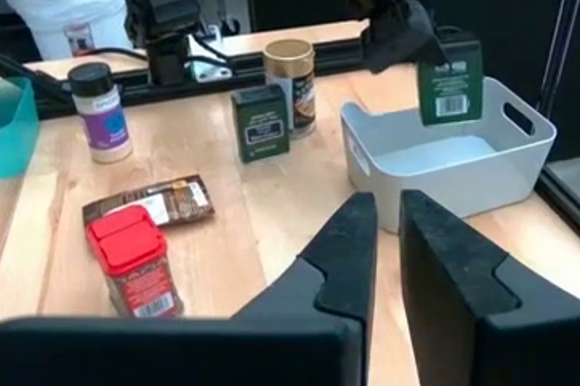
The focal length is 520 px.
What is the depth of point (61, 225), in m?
0.521
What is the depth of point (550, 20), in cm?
157.2
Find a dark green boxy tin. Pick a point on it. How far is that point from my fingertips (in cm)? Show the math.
Where the fingertips would meet: at (385, 209), depth ≈ 10.9 cm
Dark green boxy tin: at (449, 85), depth ≈ 48.9 cm
Ahead = object depth − fingertip depth = 48.9 − 10.9 = 38.0 cm
Right of the fingertips ≈ 9.7 cm
Down from the fingertips ≈ -5.2 cm
Straight-line distance = √(ahead² + right² + down²) = √(38.0² + 9.7² + (-5.2)²) = 39.6 cm
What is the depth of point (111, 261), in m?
0.376
